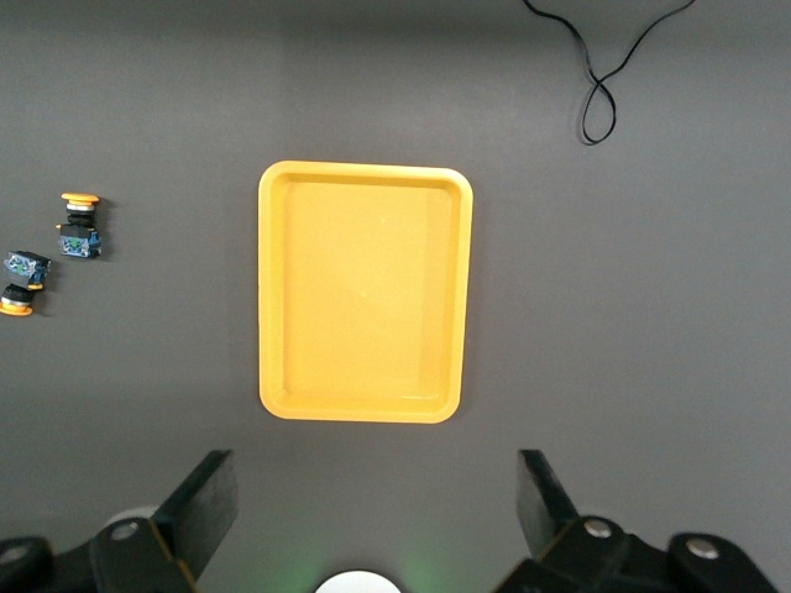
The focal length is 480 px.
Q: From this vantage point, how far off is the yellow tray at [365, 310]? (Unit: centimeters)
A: 64.5
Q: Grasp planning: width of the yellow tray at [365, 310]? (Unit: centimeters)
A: 26.7
